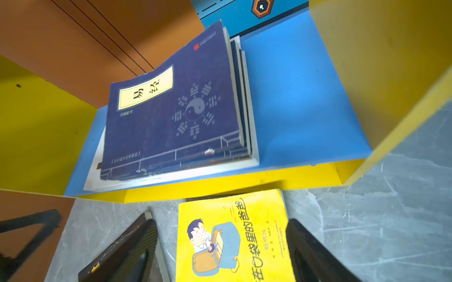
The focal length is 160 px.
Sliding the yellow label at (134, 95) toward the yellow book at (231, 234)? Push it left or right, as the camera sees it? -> Right
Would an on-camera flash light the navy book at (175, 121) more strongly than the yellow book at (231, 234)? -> Yes
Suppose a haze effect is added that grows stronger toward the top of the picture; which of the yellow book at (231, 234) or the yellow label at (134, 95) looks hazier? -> The yellow label
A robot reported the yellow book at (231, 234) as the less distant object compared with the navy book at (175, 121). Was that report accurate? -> No
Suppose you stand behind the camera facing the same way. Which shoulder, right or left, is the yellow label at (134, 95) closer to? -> Left
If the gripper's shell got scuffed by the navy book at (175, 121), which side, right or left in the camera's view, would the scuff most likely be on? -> Left
